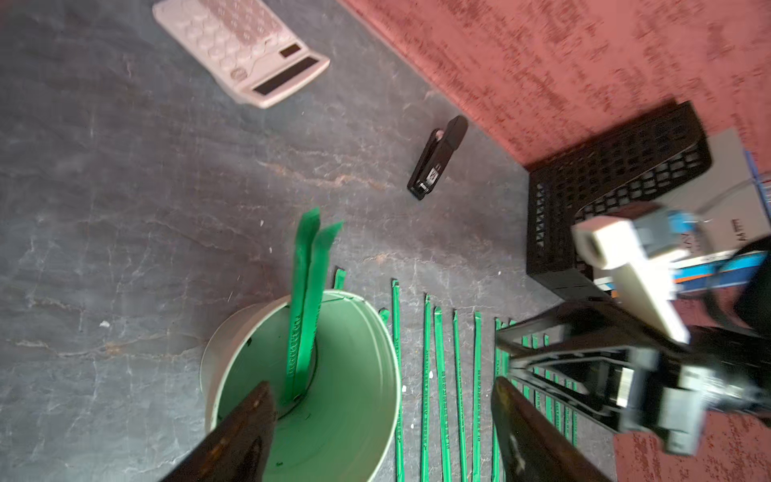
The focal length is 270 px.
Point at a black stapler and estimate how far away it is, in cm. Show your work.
Pixel: (445, 139)
Edge pixels: (412, 193), (459, 115)
Apparent size = √((459 - 412)² + (193 - 115)²) = 91 px
True size ≈ 14.6 cm
Distance = focal length × true size / apparent size = 270 × 14.6 / 91 = 43.3 cm
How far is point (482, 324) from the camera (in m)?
0.462
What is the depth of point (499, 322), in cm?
48.8
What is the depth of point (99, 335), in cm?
21.0
